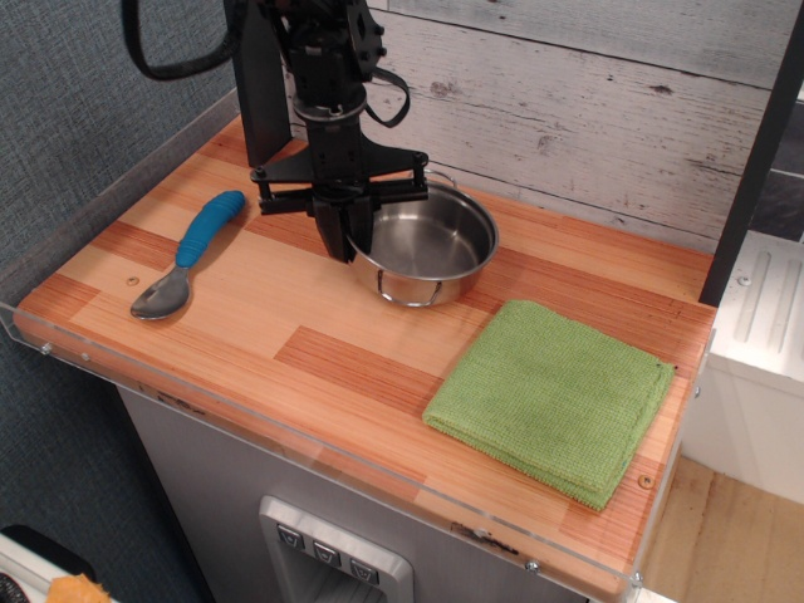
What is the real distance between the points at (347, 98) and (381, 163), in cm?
5.5
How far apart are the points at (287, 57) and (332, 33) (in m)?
0.03
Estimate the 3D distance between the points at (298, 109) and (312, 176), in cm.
4.5
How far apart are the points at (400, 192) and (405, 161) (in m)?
0.02
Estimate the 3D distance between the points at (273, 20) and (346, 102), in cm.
5.4
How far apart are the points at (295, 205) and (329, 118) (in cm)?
7.5
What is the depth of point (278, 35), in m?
0.38
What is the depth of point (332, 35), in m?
0.39
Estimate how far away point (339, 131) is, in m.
0.41
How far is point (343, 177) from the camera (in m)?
0.44
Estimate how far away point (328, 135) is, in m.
0.42
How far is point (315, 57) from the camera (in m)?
0.38
